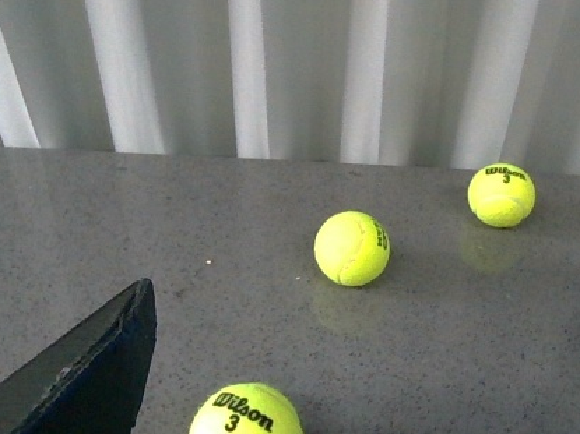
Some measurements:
Please give distance of the spot at pixel [566, 16] from the spot at pixel [292, 144]. Measure in inches. -> 13.9 in
Please give distance of the spot at pixel [37, 30] from the spot at pixel [555, 412]. Measure in inches. -> 25.5 in
Please give distance of the spot at pixel [64, 409] from the spot at pixel [32, 176]. Measure in inches. -> 25.3 in
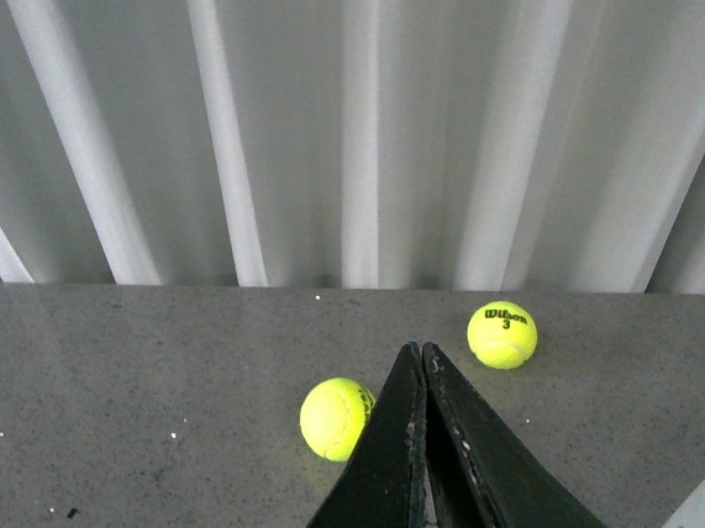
Please give distance of the spot at pixel [75, 188] from the spot at pixel [299, 350]. Measure in inches. -> 12.5 in
Please give distance of the spot at pixel [500, 384] from the spot at pixel [90, 496]. Measure in inches. -> 14.8 in
Please give distance of the spot at pixel [252, 334] from the spot at pixel [330, 130]. Measure in inches. -> 9.3 in
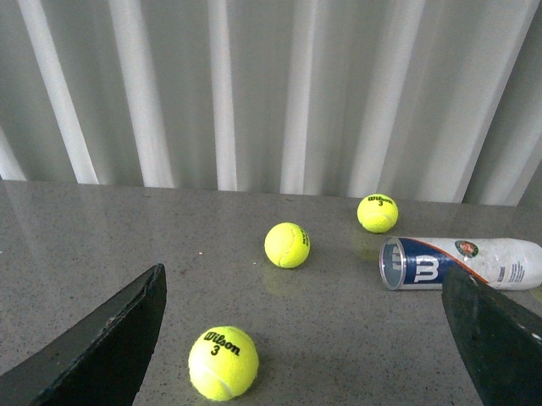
Please give distance of the spot at pixel [170, 173] from the spot at pixel [259, 297]. Measure in inches. -> 14.0 in
Please give distance of the spot at pixel [252, 64] from the spot at pixel [220, 312]. Measure in inches. -> 16.2 in
Please give distance of the spot at pixel [61, 355] from the spot at pixel [174, 299]. Measure in inches. -> 15.6 in
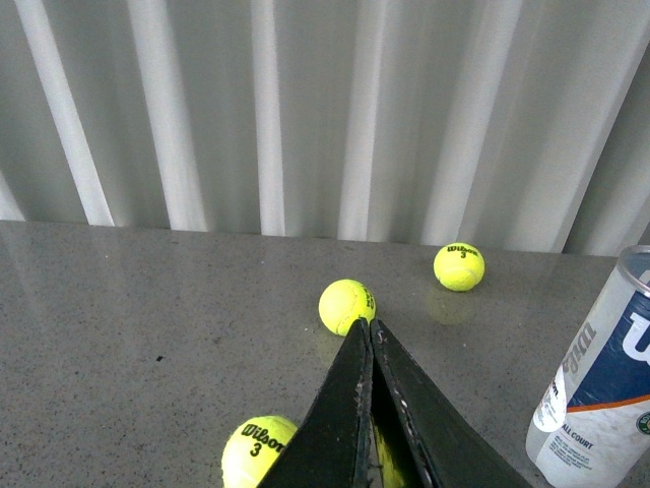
Please give distance of the tennis ball at [346, 306] from the spot at pixel [28, 456]. Measure in inches. -> 12.5 in
Please give distance of the spot at pixel [136, 197] from the spot at pixel [415, 102]. Measure in inches. -> 18.8 in
Please give distance of the spot at pixel [124, 281] from the spot at pixel [325, 214]. Measure in inches. -> 12.8 in
